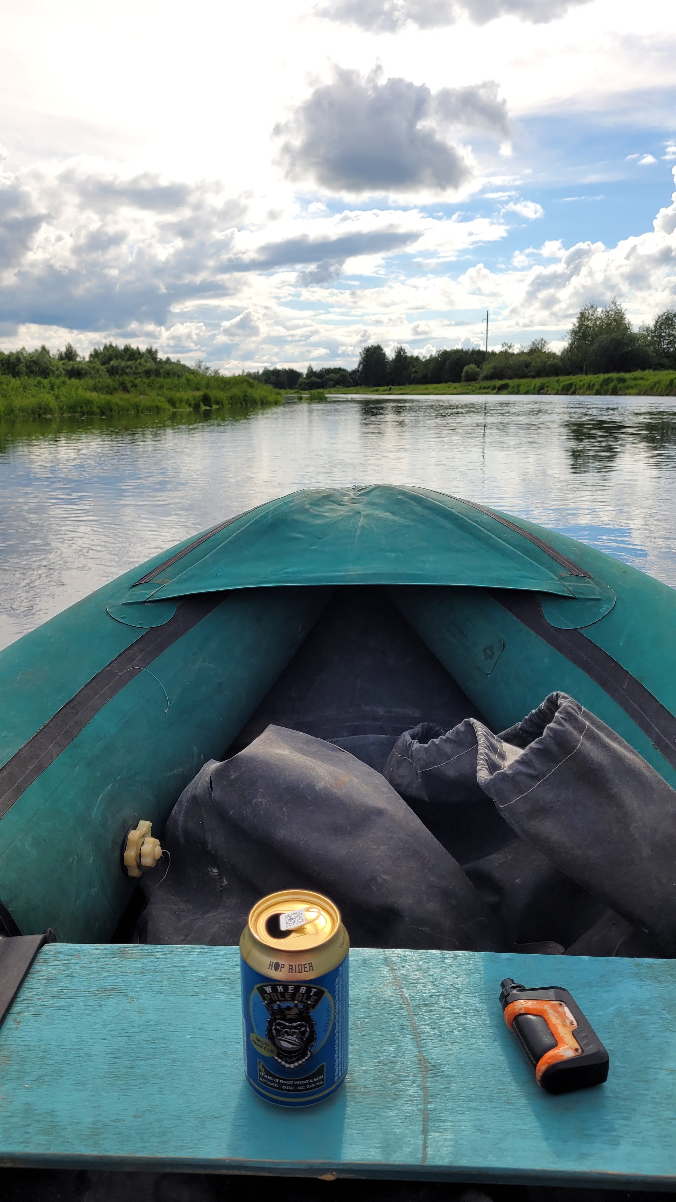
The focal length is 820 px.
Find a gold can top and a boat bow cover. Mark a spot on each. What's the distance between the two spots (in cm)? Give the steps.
Gold can top: pixel (293, 921), depth ≈ 50.0 cm
Boat bow cover: pixel (364, 546), depth ≈ 129.2 cm
Difference in the image plane ≈ 29.0 cm
Depth difference = 129.2 - 50.0 = 79.2 cm
Distance = sqrt(difference in the image plane^2 + depth difference^2) = sqrt(29.0^2 + 79.2^2) = 84.3 cm
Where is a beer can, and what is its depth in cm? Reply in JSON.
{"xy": [295, 998], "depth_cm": 48.5}
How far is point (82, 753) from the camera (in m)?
0.98
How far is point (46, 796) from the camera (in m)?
0.91
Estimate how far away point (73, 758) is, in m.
0.97
